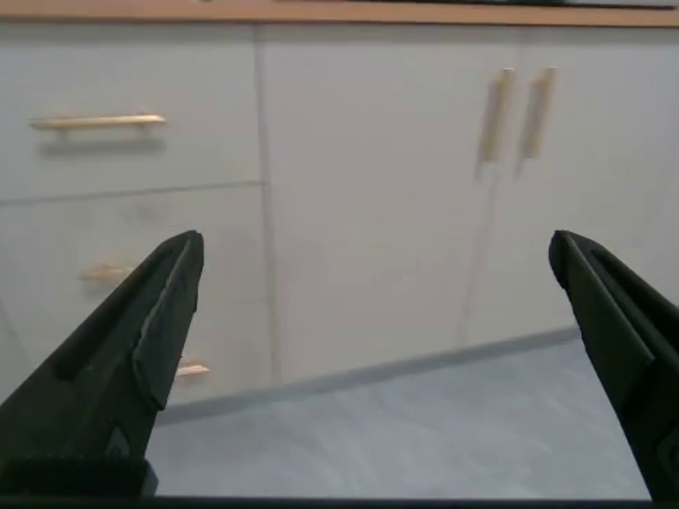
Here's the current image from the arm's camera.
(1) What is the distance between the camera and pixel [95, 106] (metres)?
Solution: Roughly 0.608m.
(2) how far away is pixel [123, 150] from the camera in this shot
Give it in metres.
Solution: Close to 0.649m.
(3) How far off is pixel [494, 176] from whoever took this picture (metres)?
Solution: I'd say 0.882m.
